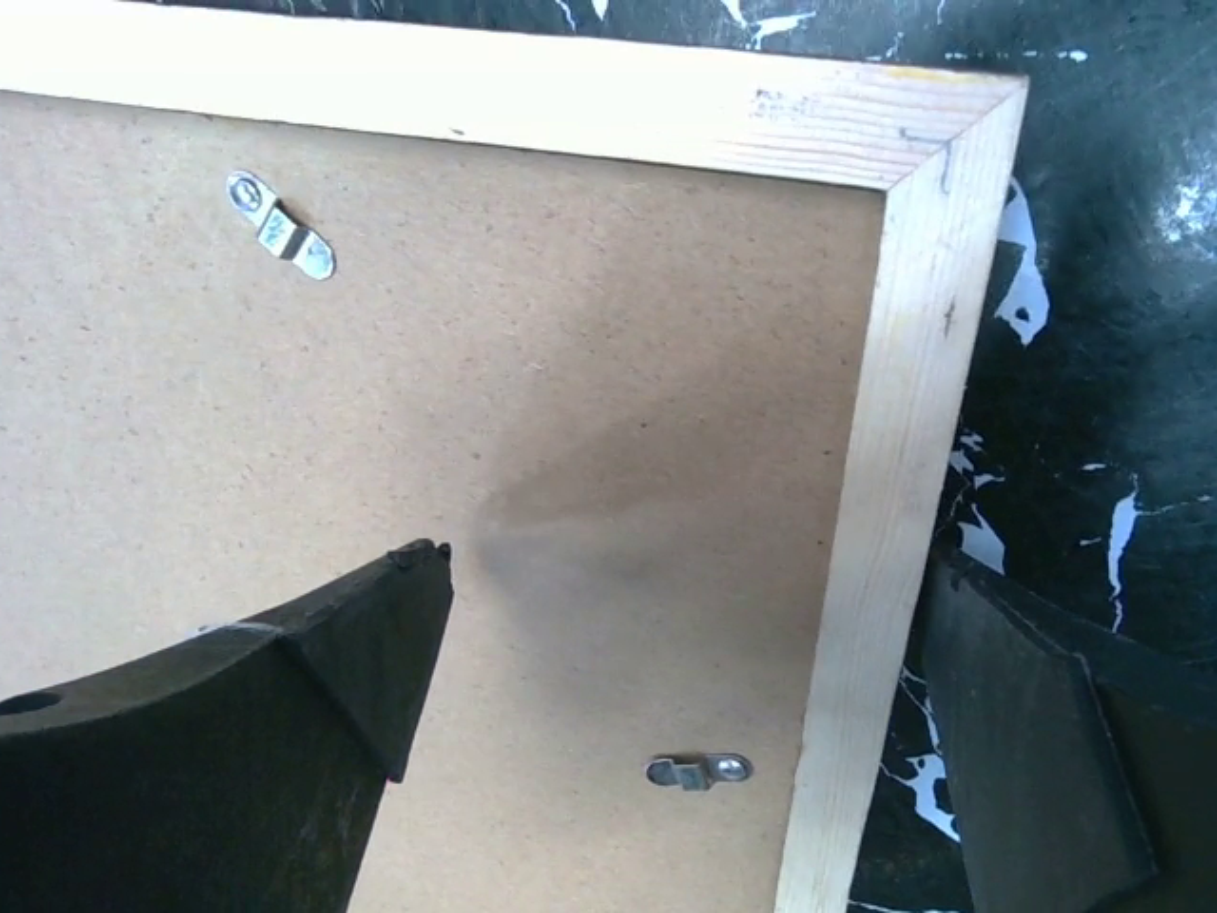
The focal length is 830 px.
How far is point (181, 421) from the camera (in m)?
0.170
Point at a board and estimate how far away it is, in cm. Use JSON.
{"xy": [607, 379], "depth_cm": 14.3}
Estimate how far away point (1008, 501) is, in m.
0.144
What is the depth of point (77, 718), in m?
0.069
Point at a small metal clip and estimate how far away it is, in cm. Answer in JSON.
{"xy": [288, 238], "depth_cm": 14.4}
